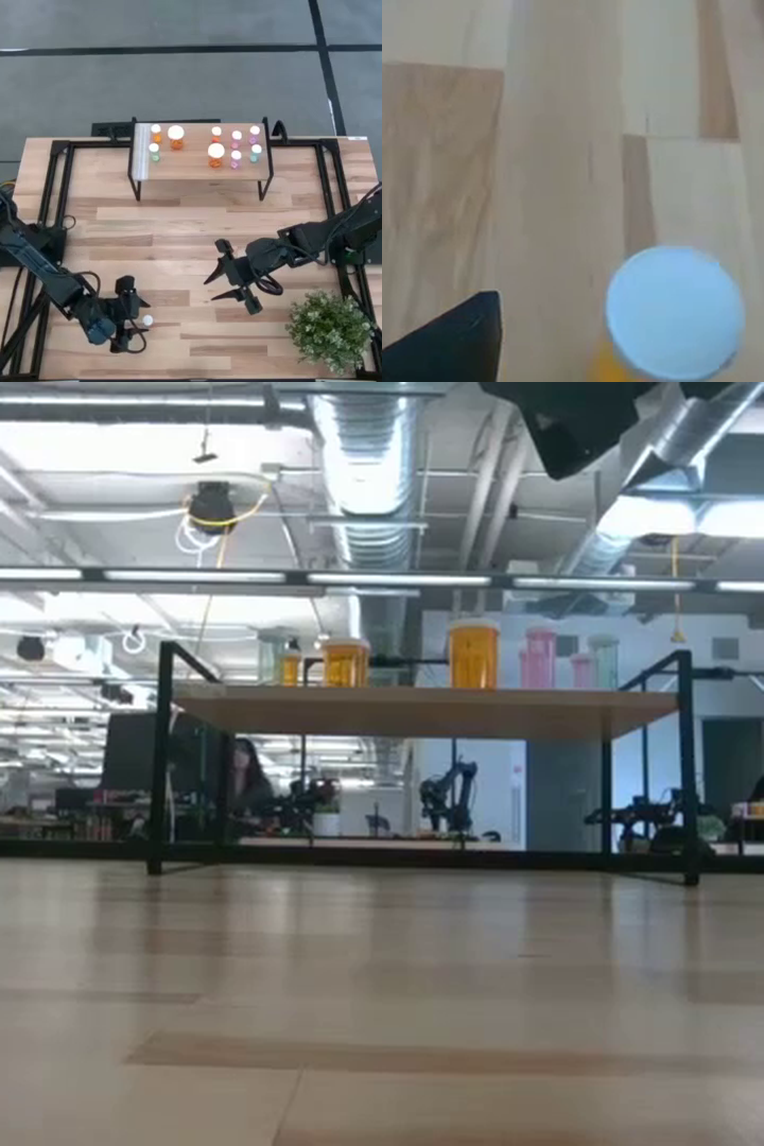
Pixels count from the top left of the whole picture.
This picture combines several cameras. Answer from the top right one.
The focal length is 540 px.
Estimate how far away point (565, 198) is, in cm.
17.9
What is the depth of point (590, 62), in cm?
20.8
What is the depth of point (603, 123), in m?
0.195
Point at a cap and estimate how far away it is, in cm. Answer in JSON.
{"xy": [675, 313], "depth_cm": 9.9}
